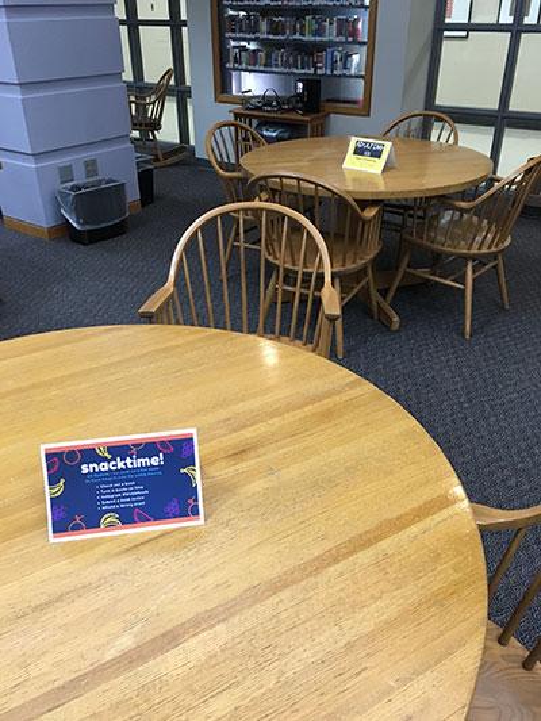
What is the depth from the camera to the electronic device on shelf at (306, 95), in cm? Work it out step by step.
Opposite edges: (307, 77), (307, 113)
True size across the view ≈ 29.2 cm
Size in the image = 113 − 77 = 36 px
Focal length ≈ 590 px
Depth = focal length × true size ÷ size in the image = 590 × 29.2 ÷ 36 = 478.6 cm
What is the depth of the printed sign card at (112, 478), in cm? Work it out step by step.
Opposite edges: (44, 493), (200, 477)
True size across the view ≈ 22.6 cm
Size in the image = √((200 − 44)² + (493 − 477)²) = 157 px
Depth = focal length × true size ÷ size in the image = 590 × 22.6 ÷ 157 = 84.9 cm
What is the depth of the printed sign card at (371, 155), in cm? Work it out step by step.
Opposite edges: (343, 161), (394, 160)
True size across the view ≈ 24.1 cm
Size in the image = √((394 − 343)² + (161 − 160)²) = 51 px
Depth = focal length × true size ÷ size in the image = 590 × 24.1 ÷ 51 = 278.8 cm
